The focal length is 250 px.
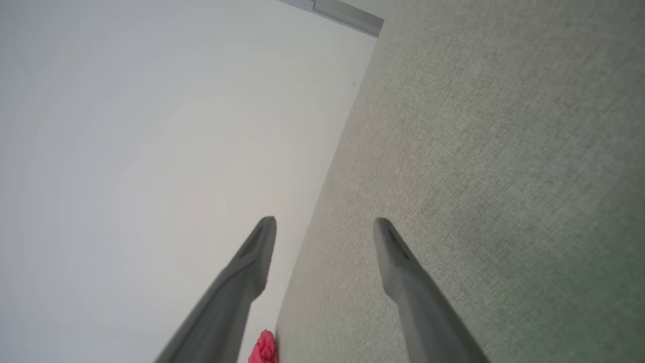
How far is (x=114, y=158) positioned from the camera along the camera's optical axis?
1.882 ft

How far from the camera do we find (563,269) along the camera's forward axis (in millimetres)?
97

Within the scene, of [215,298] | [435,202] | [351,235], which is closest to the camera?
[215,298]

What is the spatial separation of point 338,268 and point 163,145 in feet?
1.72

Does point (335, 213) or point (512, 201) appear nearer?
point (512, 201)

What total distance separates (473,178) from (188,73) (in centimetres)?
57.7

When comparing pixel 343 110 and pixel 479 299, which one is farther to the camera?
pixel 343 110

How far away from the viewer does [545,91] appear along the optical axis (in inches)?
4.48

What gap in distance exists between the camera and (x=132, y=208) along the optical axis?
25.00 inches

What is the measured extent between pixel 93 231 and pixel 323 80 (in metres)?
0.73

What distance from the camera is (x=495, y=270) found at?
123 mm

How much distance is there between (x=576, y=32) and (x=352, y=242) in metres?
0.22

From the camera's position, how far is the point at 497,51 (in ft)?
0.47

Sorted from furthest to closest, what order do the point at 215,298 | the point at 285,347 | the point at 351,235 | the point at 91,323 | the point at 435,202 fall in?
1. the point at 91,323
2. the point at 285,347
3. the point at 351,235
4. the point at 435,202
5. the point at 215,298

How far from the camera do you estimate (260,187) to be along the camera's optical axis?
0.67 m

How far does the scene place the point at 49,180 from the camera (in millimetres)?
576

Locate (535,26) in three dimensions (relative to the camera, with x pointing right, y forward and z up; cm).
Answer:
(11.1, 12.3, 7.9)

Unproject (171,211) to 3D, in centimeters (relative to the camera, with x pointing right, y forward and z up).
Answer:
(-39.5, 65.5, -8.4)

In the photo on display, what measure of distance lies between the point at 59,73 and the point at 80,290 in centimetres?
66.9

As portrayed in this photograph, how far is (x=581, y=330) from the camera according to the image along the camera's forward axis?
88mm

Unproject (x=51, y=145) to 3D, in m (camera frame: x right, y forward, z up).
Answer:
(-0.614, 0.540, 0.077)

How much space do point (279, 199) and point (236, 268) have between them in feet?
2.05

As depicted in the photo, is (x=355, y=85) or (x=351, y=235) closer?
(x=351, y=235)
